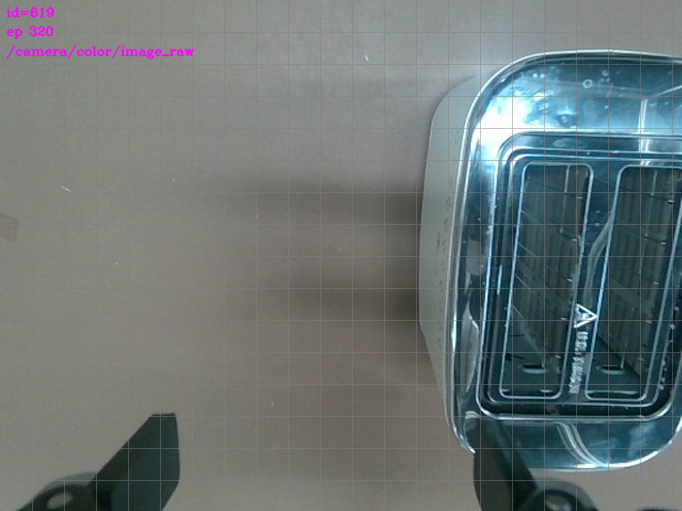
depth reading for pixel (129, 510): 123 mm
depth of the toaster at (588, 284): 280 mm
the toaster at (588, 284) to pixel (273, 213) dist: 277 mm
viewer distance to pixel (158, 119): 444 mm
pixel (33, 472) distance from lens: 543 mm
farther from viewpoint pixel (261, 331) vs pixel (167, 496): pixel (261, 331)
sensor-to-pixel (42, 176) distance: 462 mm
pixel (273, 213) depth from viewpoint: 462 mm
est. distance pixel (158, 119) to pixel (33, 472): 395 mm
